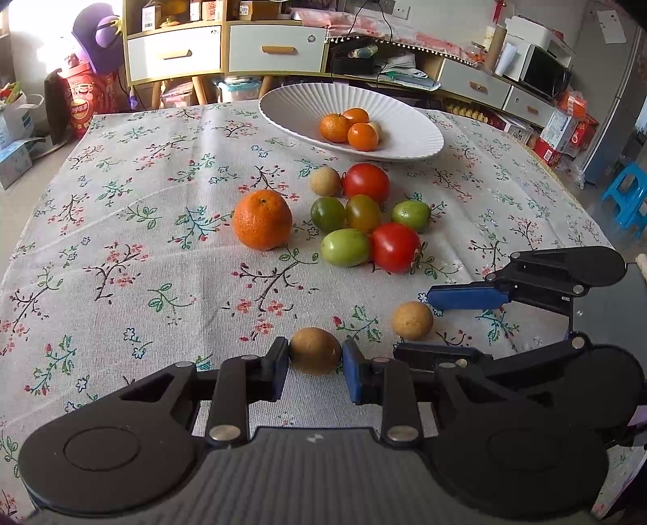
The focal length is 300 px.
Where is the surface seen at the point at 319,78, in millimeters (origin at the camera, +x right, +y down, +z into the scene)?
(22, -795, 1025)

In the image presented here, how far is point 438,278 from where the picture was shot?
217 mm

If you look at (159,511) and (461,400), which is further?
(461,400)

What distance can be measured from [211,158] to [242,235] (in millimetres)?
127

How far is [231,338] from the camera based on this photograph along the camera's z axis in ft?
0.551

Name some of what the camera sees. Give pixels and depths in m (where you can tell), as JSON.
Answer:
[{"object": "small brown fruit", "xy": [316, 350], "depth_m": 0.146}, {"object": "white ribbed bowl", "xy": [283, 107], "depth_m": 0.307}, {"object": "blue stool", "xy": [625, 194]}]

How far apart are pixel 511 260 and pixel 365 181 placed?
5.04 inches

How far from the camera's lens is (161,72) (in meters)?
0.816

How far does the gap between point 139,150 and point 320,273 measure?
254mm

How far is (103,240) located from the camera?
0.645ft

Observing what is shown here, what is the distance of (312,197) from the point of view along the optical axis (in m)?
0.255

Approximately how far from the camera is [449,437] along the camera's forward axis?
0.054 metres

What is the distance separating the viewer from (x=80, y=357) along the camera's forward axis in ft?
0.459

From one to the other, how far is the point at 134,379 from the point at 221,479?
0.130m

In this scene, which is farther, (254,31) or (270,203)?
(254,31)

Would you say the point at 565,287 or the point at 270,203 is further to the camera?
the point at 270,203

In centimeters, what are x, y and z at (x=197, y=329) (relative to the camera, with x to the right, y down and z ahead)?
(-6.9, 3.1, 16.6)

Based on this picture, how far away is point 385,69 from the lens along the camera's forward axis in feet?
3.303
